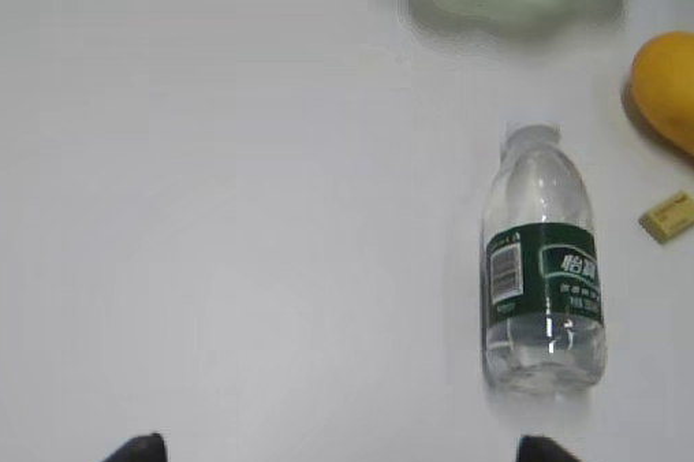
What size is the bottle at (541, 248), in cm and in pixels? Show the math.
True size ≈ 15.9 cm
Edge pixels: (537, 125), (547, 392)
Size in the image = sqrt((547 - 537)^2 + (392 - 125)^2) = 267 px
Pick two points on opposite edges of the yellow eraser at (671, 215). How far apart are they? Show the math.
True size ≈ 2.1 cm
Edge pixels: (664, 202), (682, 232)
Size in the image = sqrt((682 - 664)^2 + (232 - 202)^2) = 35 px
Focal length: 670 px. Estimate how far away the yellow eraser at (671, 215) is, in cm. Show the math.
Distance from the camera = focal length * true size / size in the image = 670 * 2.1 / 35 = 40.2 cm
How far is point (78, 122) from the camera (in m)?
0.449
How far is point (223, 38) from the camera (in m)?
0.486
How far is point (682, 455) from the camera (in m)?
0.367
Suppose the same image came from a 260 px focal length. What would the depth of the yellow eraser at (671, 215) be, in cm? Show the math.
Distance from the camera = focal length * true size / size in the image = 260 * 2.1 / 35 = 15.6 cm
